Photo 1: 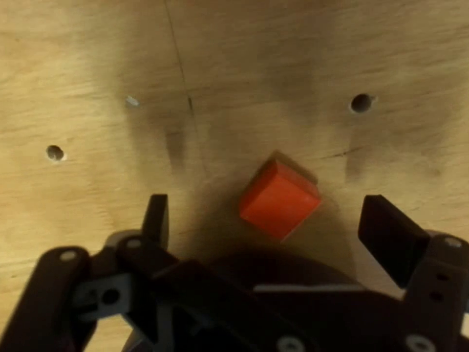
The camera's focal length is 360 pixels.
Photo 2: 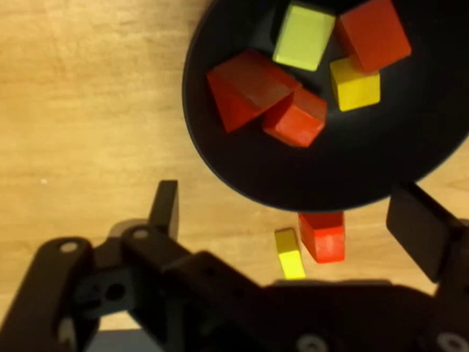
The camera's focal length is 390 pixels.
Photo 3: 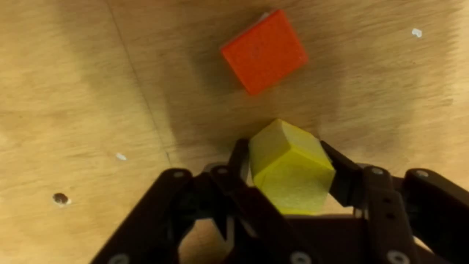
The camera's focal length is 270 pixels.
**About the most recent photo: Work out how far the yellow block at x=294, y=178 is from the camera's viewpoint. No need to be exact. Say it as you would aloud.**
thirteen centimetres

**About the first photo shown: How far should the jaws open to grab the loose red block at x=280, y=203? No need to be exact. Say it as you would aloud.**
three centimetres

